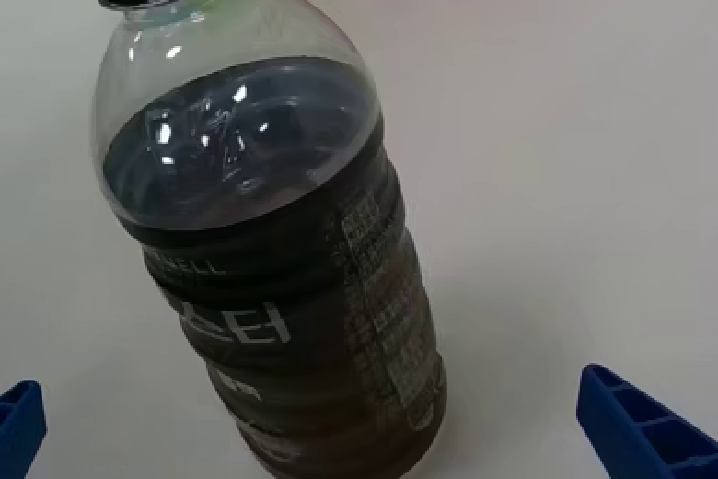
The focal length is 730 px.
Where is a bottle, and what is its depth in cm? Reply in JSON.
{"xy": [249, 157], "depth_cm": 14.7}
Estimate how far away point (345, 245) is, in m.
0.16
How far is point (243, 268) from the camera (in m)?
0.16
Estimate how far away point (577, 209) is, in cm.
29.3
